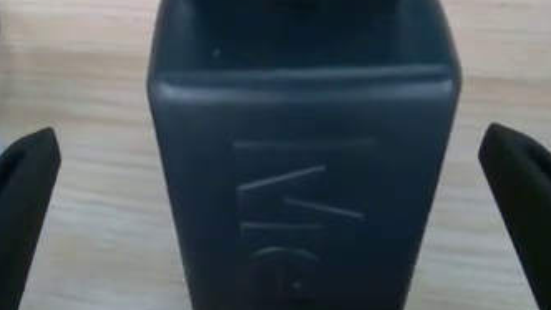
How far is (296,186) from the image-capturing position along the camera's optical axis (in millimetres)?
63

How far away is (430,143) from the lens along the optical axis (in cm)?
6.0

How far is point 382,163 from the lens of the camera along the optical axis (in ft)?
0.201

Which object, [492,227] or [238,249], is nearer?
[238,249]

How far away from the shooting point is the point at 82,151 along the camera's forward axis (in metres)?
0.197

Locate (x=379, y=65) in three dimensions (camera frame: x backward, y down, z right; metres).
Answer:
(-0.055, -0.009, 0.010)

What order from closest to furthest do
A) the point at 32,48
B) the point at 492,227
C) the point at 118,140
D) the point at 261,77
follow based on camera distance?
1. the point at 261,77
2. the point at 492,227
3. the point at 118,140
4. the point at 32,48

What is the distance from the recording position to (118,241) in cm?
16.4

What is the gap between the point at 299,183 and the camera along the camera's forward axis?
0.063 m

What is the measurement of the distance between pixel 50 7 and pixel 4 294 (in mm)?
232

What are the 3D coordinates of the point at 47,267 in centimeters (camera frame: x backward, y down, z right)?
(-15.7, 3.4, -6.8)

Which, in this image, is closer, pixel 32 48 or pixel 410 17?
pixel 410 17

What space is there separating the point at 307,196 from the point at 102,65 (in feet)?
0.653

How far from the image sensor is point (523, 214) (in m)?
0.107

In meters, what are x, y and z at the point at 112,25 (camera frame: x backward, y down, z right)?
(-0.266, -0.064, -0.082)

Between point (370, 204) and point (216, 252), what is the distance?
0.82 inches

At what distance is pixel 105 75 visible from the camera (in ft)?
0.769

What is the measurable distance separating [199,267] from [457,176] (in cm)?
13.1

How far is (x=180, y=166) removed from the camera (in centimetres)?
6.1

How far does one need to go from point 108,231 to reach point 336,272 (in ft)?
0.364

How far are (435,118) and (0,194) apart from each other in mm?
74

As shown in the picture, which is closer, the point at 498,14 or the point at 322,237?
the point at 322,237

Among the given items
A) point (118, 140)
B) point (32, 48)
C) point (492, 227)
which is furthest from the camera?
point (32, 48)
